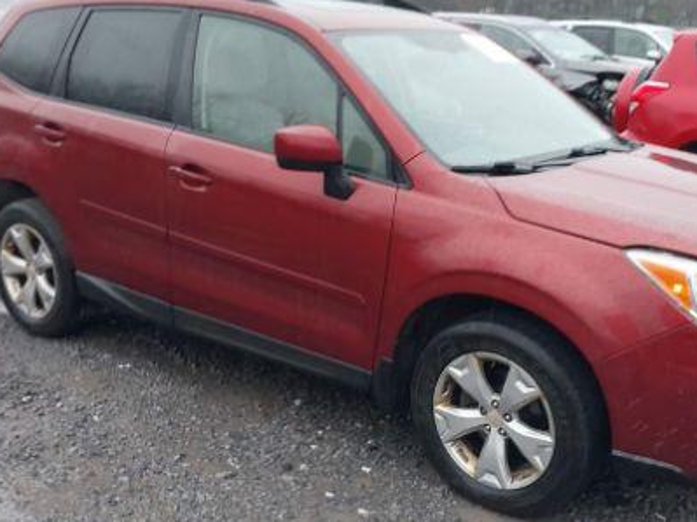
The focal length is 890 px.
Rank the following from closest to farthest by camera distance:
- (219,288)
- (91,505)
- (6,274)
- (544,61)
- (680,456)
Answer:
(680,456)
(91,505)
(219,288)
(6,274)
(544,61)

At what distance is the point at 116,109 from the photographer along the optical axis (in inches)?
165

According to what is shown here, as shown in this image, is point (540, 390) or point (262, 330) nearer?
point (540, 390)

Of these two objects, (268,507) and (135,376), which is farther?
(135,376)

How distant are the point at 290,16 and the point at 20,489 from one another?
208cm

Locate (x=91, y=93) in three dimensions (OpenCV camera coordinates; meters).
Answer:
(-1.19, -0.78, 4.33)

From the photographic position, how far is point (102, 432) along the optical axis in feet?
12.4

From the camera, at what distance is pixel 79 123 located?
14.0 feet

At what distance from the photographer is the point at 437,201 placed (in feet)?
10.2

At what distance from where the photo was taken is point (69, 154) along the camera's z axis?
432 cm

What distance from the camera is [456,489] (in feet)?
10.6

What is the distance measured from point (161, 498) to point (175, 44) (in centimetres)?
196

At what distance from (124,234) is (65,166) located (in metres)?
0.49

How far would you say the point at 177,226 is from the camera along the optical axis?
3.89m

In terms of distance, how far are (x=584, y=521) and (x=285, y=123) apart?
189 cm

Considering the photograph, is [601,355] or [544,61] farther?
[544,61]

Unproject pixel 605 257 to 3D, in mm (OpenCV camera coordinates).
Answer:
(814, -12, 2771)

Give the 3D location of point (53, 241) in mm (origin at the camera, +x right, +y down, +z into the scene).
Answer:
(-1432, -91, 4500)

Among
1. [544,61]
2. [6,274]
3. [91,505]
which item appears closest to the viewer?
[91,505]

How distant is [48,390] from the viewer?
165 inches

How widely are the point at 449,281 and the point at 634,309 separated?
65cm

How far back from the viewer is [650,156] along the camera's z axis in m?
3.77

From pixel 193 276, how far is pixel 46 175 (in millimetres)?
1068
